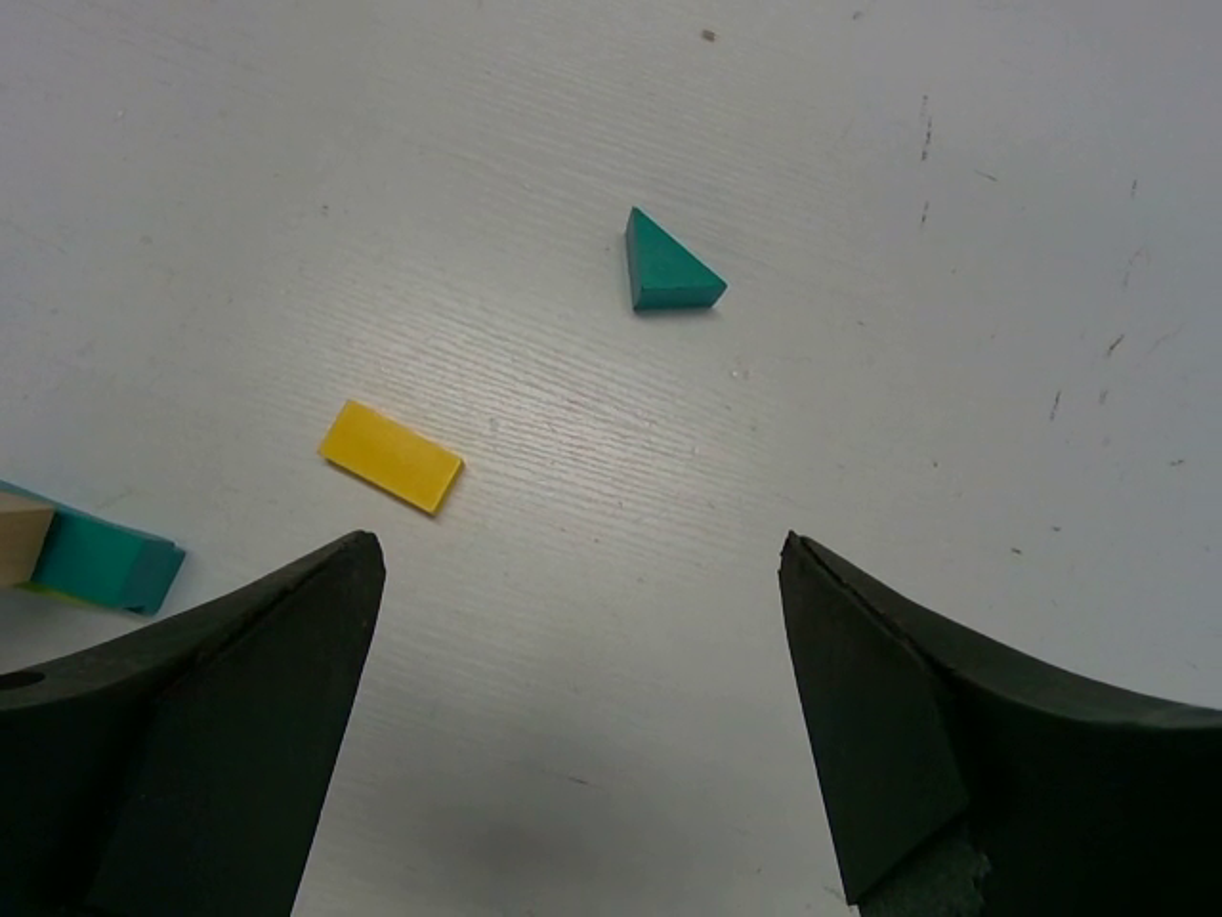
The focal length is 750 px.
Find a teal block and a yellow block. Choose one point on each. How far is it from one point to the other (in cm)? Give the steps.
Teal block: pixel (100, 562), depth ≈ 24.5 cm
Yellow block: pixel (367, 444), depth ≈ 28.5 cm
Difference across the image ≈ 8.6 cm
Depth difference = 28.5 - 24.5 = 4.0 cm
Distance = sqrt(difference across the image^2 + depth difference^2) = sqrt(8.6^2 + 4.0^2) = 9.5 cm
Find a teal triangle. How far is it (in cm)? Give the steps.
Pixel: (669, 276)
Opposite edges: (632, 303), (682, 246)
Apparent size = sqrt((682 - 632)^2 + (303 - 246)^2) = 76 px
True size ≈ 3.0 cm
Depth = focal length * true size / apparent size = 750 * 3.0 / 76 = 29.6 cm
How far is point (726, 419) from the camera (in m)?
0.314
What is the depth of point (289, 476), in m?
0.291
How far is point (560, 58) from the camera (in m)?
0.327
